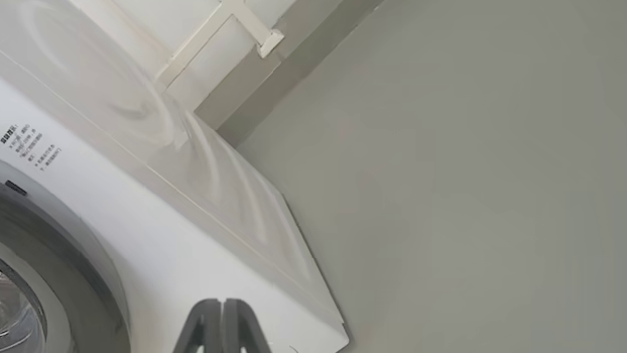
I want to know how far point (x=124, y=204) is from the camera. (Unit: cm) A rough figure will do. Just the number.
Answer:
47
Depth of point (x=129, y=143) from the viewer? (Unit: cm) A rough figure will do. Just the number.
Answer:
53
I want to know how far point (x=261, y=22) is from the camera. (Unit: cm) A rough figure will do. Just the number.
Answer:
139
When you look at this picture and think about how far things are from the camera, which would you say is nearer, point (x=43, y=267) or point (x=383, y=4)?
Answer:
point (x=43, y=267)
What distance separates point (x=138, y=232) from the camera? (Unit: cm) A rough figure will do. Just the number.
Answer:
49
What's the distance to point (x=19, y=105) from the camera position? (Unit: cm) A rough figure will do. Just the number.
Answer:
41
